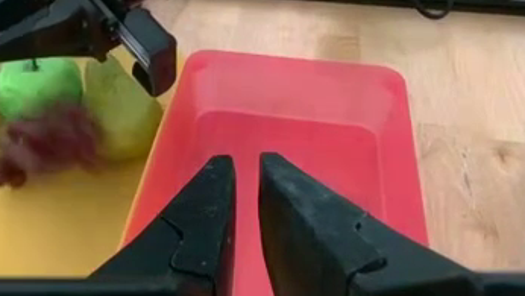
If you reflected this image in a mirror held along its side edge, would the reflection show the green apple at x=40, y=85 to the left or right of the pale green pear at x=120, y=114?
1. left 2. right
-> 2
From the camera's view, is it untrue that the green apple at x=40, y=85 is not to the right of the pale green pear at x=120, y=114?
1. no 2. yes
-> 1
